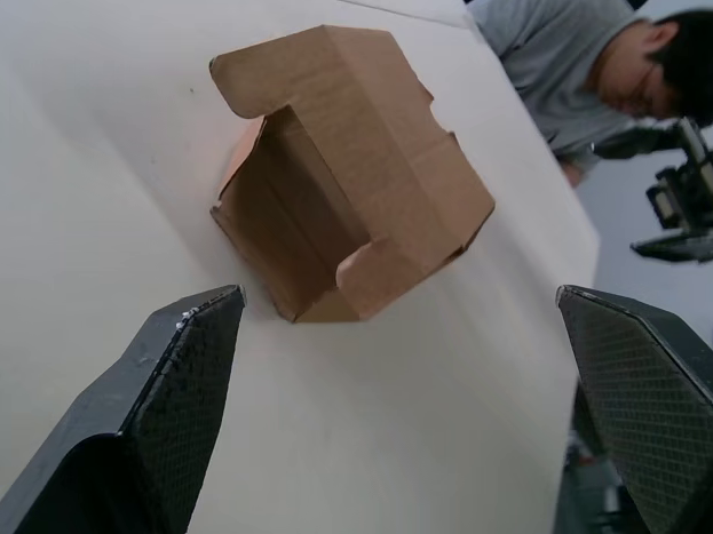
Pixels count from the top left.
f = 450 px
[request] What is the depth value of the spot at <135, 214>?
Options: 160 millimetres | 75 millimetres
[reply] 160 millimetres
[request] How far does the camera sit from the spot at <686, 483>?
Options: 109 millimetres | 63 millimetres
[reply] 63 millimetres
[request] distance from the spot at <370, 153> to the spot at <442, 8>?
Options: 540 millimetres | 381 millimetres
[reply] 540 millimetres
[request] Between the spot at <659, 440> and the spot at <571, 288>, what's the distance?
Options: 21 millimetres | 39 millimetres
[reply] 39 millimetres
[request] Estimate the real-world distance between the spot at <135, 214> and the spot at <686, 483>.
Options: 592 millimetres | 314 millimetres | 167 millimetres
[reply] 167 millimetres
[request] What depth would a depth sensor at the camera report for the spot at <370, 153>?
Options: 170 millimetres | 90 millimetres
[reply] 170 millimetres
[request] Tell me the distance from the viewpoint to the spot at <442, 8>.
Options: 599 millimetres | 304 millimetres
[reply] 599 millimetres
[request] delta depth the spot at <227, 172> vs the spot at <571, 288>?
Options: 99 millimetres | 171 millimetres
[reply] 99 millimetres
